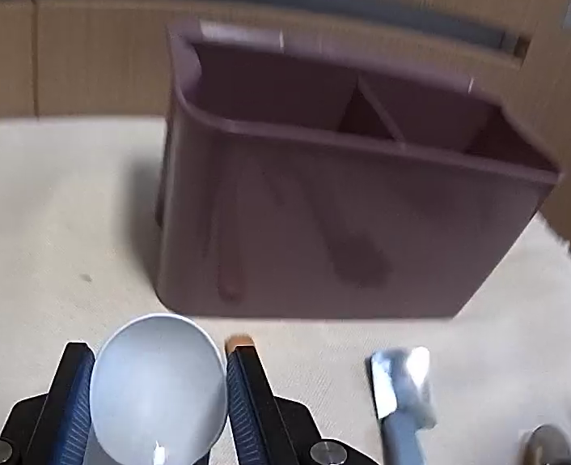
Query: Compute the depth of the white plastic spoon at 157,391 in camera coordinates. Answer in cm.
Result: It's 13 centimetres away.
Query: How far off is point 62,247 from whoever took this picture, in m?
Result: It's about 0.23 metres away.
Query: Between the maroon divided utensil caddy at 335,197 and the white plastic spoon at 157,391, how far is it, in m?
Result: They're about 0.10 metres apart.
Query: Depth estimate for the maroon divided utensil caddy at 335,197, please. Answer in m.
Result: Estimated at 0.19 metres.
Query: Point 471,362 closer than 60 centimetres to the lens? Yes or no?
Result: Yes
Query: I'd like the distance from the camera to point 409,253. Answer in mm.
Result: 223 millimetres or so.
